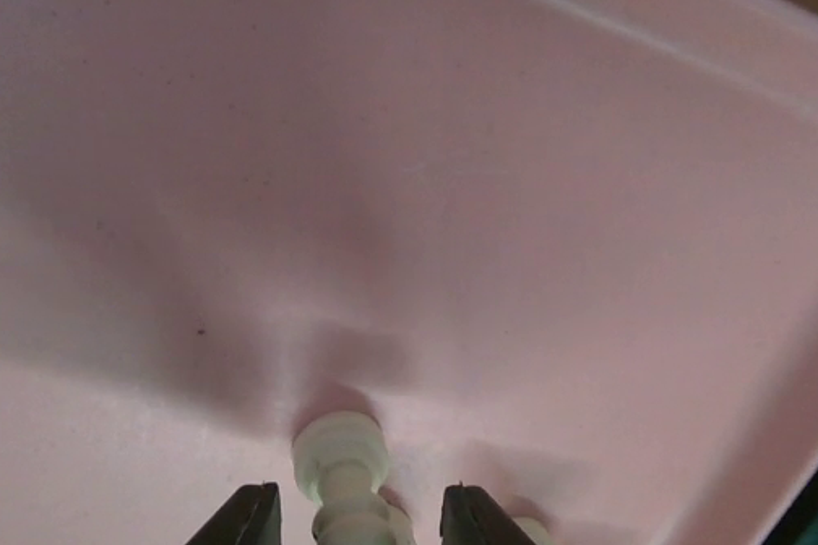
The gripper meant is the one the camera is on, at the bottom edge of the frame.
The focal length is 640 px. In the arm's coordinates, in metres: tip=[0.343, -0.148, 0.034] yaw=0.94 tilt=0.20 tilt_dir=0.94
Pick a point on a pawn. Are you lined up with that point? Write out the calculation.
Pawn: pixel (341, 463)
Going straight down, the gripper lands at: (363, 523)
Offset right in the picture: about -0.002 m
Offset up in the picture: about 0.005 m
Picture right, in the arm's axes = (cos(yaw), sin(yaw)) = (cos(0.94), sin(0.94)) = (0.590, 0.808)
Picture up, in the arm's axes = (-sin(yaw), cos(yaw)) = (-0.808, 0.590)
Move = offset right * picture right + offset up * picture up = -0.002 * (0.590, 0.808) + 0.005 * (-0.808, 0.590) = (-0.005, 0.001) m
Goal = tip + move = (0.343, -0.148) + (-0.005, 0.001) = (0.338, -0.147) m
Distance to move = sqrt((-0.005)^2 + 0.001^2) = 0.005 m
Lined up (within 0.02 m)? 0.005 < 0.02, so yes
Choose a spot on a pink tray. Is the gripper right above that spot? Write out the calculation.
Pink tray: pixel (208, 174)
Going straight down, the gripper lands at: (363, 523)
Offset right in the picture: about -0.018 m
Offset up in the picture: about 0.050 m
Picture right, in the arm's axes = (cos(yaw), sin(yaw)) = (cos(0.94), sin(0.94)) = (0.590, 0.808)
Picture up, in the arm's axes = (-sin(yaw), cos(yaw)) = (-0.808, 0.590)
Move = offset right * picture right + offset up * picture up = -0.018 * (0.590, 0.808) + 0.050 * (-0.808, 0.590) = (-0.051, 0.015) m
Goal = tip + move = (0.343, -0.148) + (-0.051, 0.015) = (0.292, -0.133) m
Distance to move = sqrt((-0.051)^2 + 0.015^2) = 0.053 m
Lined up (within 0.02 m)? 0.053 >= 0.02, so no
